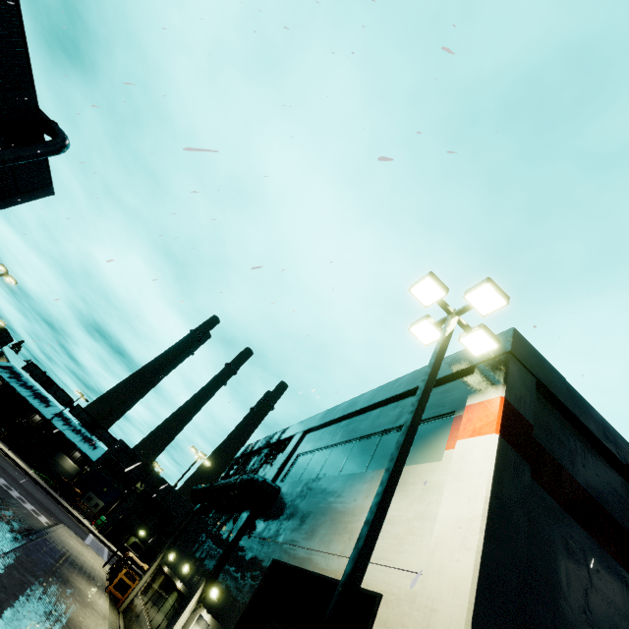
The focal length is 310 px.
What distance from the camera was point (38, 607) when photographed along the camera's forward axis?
9.78 meters

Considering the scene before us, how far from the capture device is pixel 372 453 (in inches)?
384

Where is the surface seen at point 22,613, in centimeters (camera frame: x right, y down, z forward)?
(-808, 827, 870)

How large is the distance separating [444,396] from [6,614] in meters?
12.8

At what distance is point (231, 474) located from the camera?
884 inches

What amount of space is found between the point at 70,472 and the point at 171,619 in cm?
5956

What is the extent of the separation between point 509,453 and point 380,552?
3242mm

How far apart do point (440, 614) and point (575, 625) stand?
2.77 metres

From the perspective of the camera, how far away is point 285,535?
32.5 ft

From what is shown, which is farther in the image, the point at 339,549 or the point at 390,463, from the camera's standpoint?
the point at 339,549

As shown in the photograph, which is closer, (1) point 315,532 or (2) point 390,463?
(2) point 390,463

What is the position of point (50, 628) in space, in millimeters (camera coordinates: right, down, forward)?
(-7761, 9236, 9250)

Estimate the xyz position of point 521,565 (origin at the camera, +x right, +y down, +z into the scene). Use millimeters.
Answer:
(3227, 3917, 4906)

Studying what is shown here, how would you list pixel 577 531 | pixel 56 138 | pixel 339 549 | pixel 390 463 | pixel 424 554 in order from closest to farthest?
pixel 390 463
pixel 424 554
pixel 577 531
pixel 339 549
pixel 56 138

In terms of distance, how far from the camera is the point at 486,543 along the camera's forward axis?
4.79 meters

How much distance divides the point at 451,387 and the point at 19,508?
27996 mm

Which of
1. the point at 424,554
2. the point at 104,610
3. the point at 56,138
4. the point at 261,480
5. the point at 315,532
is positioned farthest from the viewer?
the point at 56,138

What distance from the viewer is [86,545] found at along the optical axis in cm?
2616

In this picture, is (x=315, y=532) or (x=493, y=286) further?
(x=315, y=532)

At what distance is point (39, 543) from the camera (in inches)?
624

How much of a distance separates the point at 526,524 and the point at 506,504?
48 centimetres

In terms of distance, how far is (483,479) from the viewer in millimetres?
5543

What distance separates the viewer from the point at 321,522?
29.0 ft
